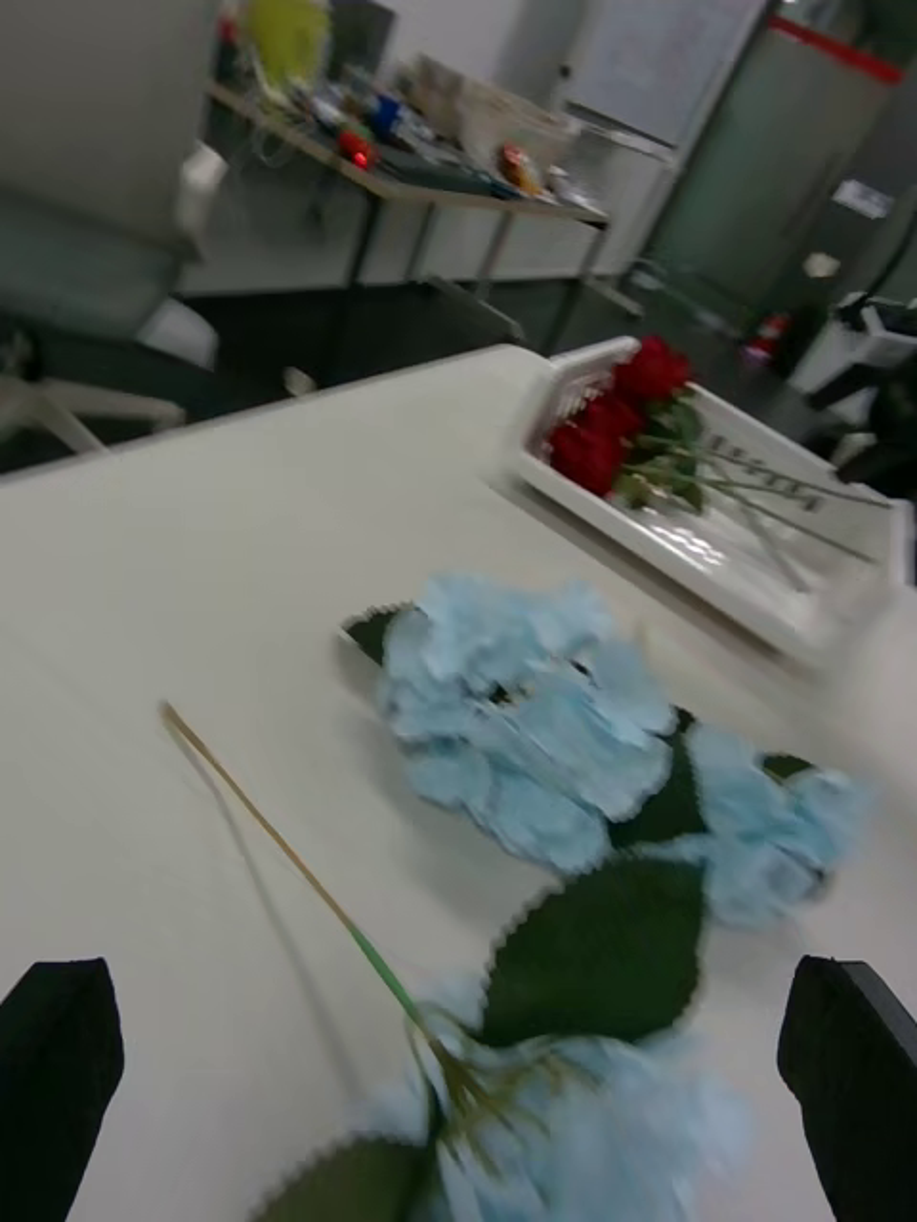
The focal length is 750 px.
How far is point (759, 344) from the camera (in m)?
5.417
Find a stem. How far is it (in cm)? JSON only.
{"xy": [172, 722], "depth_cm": 38.6}
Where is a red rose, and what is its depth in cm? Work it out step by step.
Position in the image: (654, 371)
Endpoints: (627, 401), (676, 352)
Size in pixels = √((676 - 627)² + (401 - 352)²) = 69 px
Actual size ≈ 6.8 cm
Distance = focal length · actual size / size in pixels = 750 · 6.8 / 69 = 73.9 cm
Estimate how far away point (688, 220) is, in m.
5.430
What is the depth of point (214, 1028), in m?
0.289
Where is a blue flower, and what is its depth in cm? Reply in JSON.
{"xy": [539, 728], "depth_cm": 37.2}
